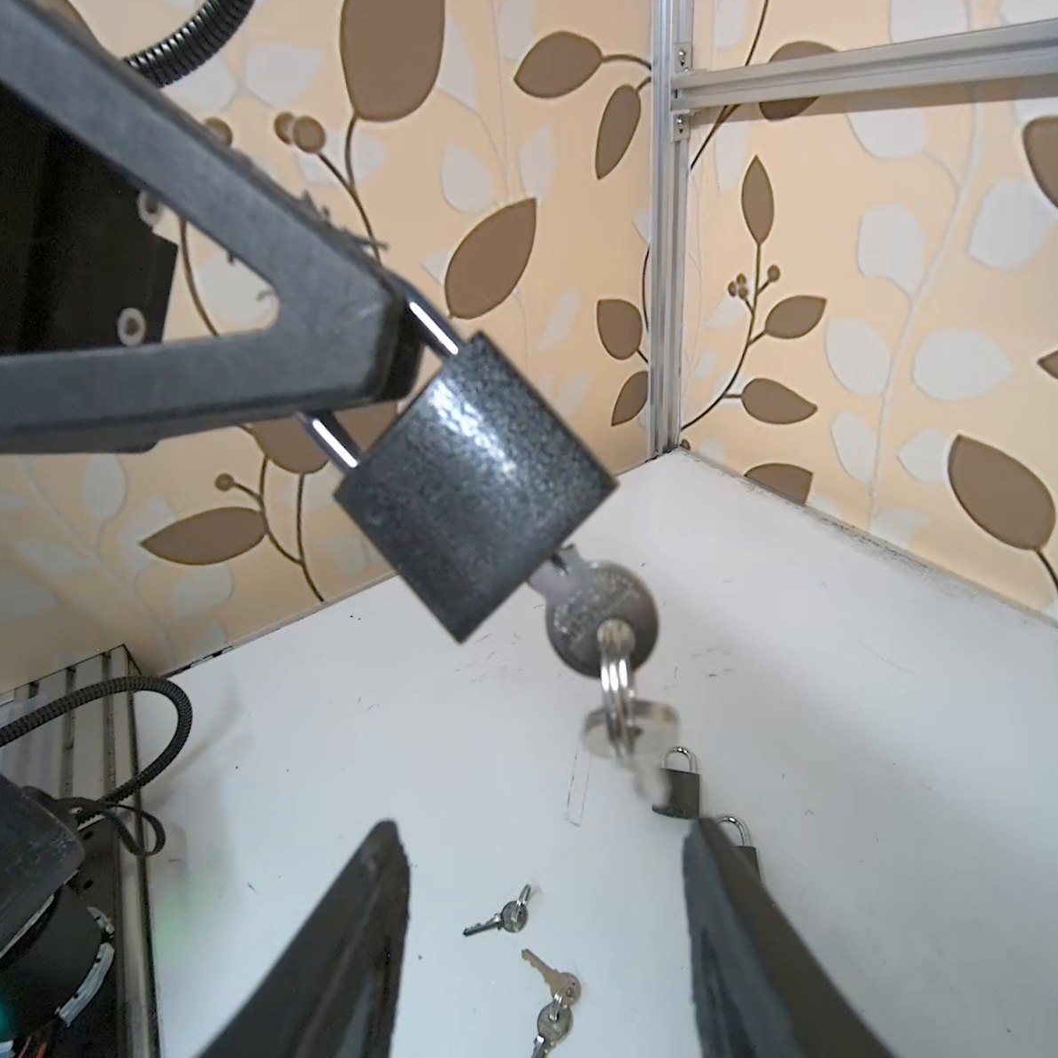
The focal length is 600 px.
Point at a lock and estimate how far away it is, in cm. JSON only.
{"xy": [481, 480], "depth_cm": 8.2}
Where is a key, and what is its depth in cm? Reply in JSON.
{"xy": [516, 912], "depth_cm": 36.9}
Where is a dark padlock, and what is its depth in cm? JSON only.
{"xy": [669, 808], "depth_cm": 41.1}
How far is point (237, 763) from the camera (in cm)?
48.1
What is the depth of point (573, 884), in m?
0.383
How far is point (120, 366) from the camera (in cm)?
7.9
